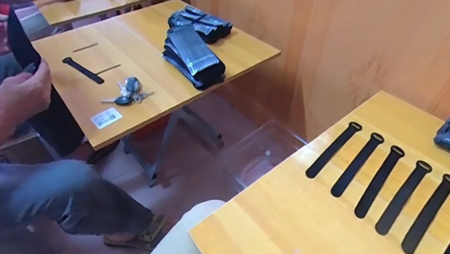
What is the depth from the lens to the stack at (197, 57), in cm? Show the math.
Edges: (167, 30), (213, 85)
Real span parallel to the image plane ≈ 20.1 cm
Span in the image = √((213 − 167)² + (85 − 30)²) = 72 px
Focal length ≈ 270 px
Distance = focal length × real span ÷ span in the image = 270 × 20.1 ÷ 72 = 75.4 cm
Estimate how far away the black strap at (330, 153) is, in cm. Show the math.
Edges: (358, 123), (306, 176)
Real span parallel to the image plane ≈ 15.4 cm
Span in the image = √((358 − 306)² + (176 − 123)²) = 74 px
Distance = focal length × real span ÷ span in the image = 270 × 15.4 ÷ 74 = 56.2 cm
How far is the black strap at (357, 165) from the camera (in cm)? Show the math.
Edges: (380, 134), (334, 196)
Real span parallel to the image plane ≈ 15.2 cm
Span in the image = √((380 − 334)² + (196 − 134)²) = 77 px
Distance = focal length × real span ÷ span in the image = 270 × 15.2 ÷ 77 = 53.3 cm
